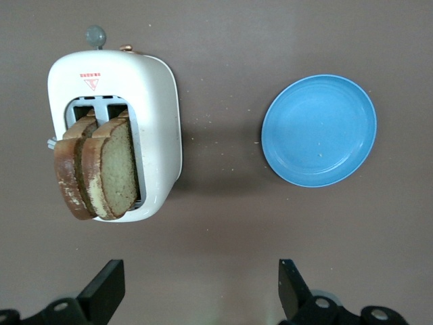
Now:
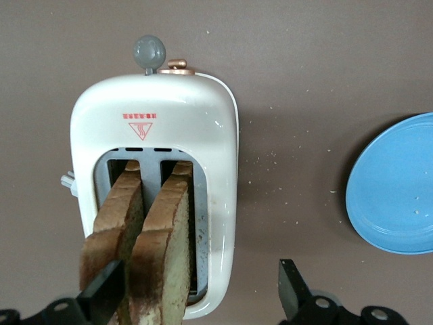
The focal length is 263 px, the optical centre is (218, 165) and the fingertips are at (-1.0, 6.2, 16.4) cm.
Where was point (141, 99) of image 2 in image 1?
[90, 64]
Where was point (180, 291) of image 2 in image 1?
[123, 187]
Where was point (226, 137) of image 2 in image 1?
[148, 88]
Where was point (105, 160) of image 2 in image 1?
[72, 106]
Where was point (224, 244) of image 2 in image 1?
[155, 161]
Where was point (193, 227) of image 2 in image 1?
[134, 151]
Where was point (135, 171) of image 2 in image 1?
[93, 116]
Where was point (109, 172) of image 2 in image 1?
[75, 115]
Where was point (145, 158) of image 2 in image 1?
[97, 104]
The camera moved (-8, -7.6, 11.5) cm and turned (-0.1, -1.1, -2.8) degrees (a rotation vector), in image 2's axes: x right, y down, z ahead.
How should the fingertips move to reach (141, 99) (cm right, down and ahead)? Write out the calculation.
Same point in image 1: (90, 64)
Lens distortion: small
Corrected for the turn = (90, 64) rotated by (0.1, 1.1, 2.8) degrees = (101, 58)
Shift in y = 58 - 99 = -41 px
Pixels from centre = 58 - 165 = -107 px
Depth = (focal length × move down - pixels from centre × move ahead) / shift = (263 × (-7.6) - (-107) × 11.5) / (-41) = (-1998.8 - (-1230.5)) / (-41) = -768.3 / (-41) = 18.7 cm
Right of the camera = (x - centre x) × depth / focal length = (141 - 218) × 18.7 / 263 = -5.5 cm
Down from the camera = (y - centre y) × depth / focal length = (99 - 165) × 18.7 / 263 = -4.7 cm
Offset = (right, down, depth) - fingertips = (-5.5, -4.7, 18.7) - (-1.0, 6.2, 16.4) = (-4.5, -10.9, 2.3) cm
Between the fingers? no
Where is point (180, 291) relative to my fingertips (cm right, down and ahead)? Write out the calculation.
Same point in image 1: (123, 187)
Lens distortion: small
Corrected for the turn = (123, 187) rotated by (0.1, 1.1, 2.8) degrees = (128, 182)
Shift in y = 182 - 291 = -109 px
Pixels from centre = 182 - 165 = 17 px
Depth = (focal length × move down - pixels from centre × move ahead) / shift = (263 × (-7.6) - 17 × 11.5) / (-109) = (-1998.8 - 195.5) / (-109) = -2194.3 / (-109) = 20.1 cm
Right of the camera = (x - centre x) × depth / focal length = (180 - 218) × 20.1 / 263 = -2.9 cm
Down from the camera = (y - centre y) × depth / focal length = (291 - 165) × 20.1 / 263 = 9.6 cm
Offset = (right, down, depth) - fingertips = (-2.9, 9.6, 20.1) - (-1.0, 6.2, 16.4) = (-1.9, 3.4, 3.7) cm
Between the fingers? no
